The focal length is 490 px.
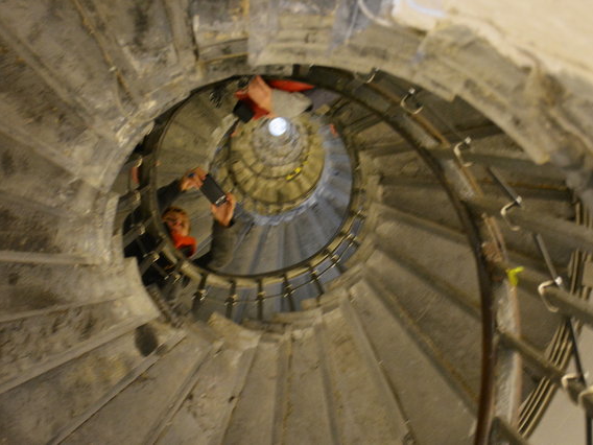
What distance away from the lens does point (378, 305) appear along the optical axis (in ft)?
13.6

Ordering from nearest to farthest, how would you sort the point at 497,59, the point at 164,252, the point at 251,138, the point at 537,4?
the point at 537,4
the point at 497,59
the point at 164,252
the point at 251,138

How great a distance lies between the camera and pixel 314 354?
13.1ft

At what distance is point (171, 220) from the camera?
473 centimetres

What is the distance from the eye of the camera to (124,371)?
9.84ft

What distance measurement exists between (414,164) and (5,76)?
3.05 m

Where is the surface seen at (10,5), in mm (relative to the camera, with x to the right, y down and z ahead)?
(-1094, -830, 1862)

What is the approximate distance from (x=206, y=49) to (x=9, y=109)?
0.88m

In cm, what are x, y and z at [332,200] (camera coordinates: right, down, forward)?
(49, -30, 672)

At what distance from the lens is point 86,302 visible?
8.81 ft

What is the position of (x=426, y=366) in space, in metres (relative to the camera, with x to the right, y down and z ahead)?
(0.98, 1.08, 3.75)

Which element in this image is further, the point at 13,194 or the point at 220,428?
the point at 220,428

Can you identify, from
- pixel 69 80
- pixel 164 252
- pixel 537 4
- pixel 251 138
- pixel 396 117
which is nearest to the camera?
pixel 537 4

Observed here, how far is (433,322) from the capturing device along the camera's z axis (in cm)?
385

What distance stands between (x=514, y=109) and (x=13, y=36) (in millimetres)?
1926

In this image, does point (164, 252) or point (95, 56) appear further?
point (164, 252)

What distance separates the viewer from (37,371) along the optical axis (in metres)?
2.37

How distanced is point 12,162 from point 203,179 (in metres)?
2.66

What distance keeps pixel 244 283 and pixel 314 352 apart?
3.85 feet

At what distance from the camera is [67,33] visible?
203 cm

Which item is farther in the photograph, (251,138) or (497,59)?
(251,138)

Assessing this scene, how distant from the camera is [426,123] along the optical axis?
2.80 metres

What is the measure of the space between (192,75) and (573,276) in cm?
238
